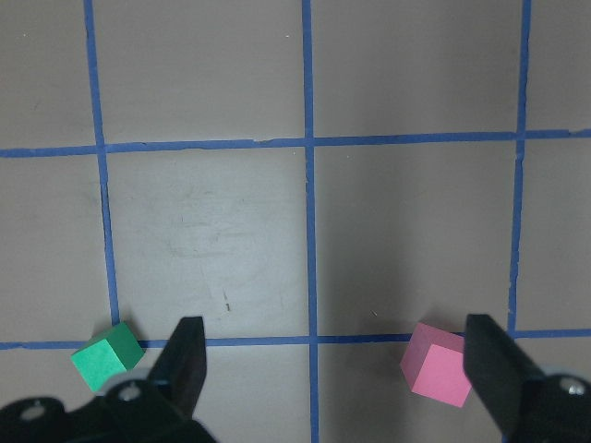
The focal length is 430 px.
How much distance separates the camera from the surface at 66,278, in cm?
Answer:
The z-distance from the camera to the surface at 66,278 is 51.6 cm.
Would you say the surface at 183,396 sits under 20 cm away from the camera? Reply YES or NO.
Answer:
YES
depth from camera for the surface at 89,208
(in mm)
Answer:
The surface at 89,208 is at a depth of 502 mm.
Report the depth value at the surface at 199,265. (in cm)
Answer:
Along the camera's viewing axis, the surface at 199,265 is 51.2 cm out.
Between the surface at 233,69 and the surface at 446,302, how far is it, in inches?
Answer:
Measured point to point, the surface at 446,302 and the surface at 233,69 are 14.4 in apart.
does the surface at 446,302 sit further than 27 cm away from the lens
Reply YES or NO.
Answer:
YES
